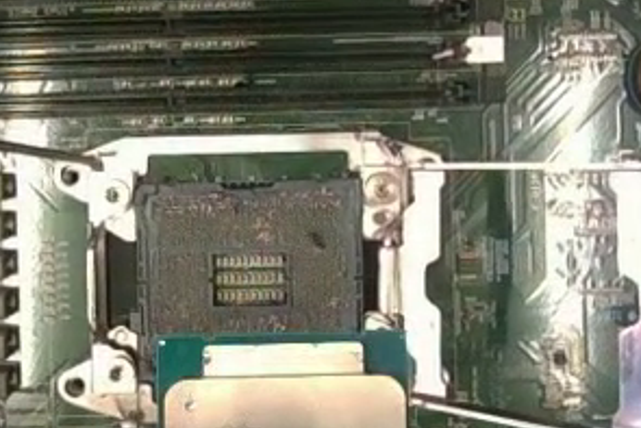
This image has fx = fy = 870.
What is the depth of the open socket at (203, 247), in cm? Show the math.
Physical span ≈ 6.6 cm
Endpoints: (113, 251), (365, 242)
Apparent span = √((365 − 113)² + (251 − 242)²) = 252 px
Depth = focal length × physical span / apparent span = 870 × 6.6 / 252 = 22.8 cm
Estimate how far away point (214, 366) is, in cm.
15.5
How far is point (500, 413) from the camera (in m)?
0.210
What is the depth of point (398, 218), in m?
0.222
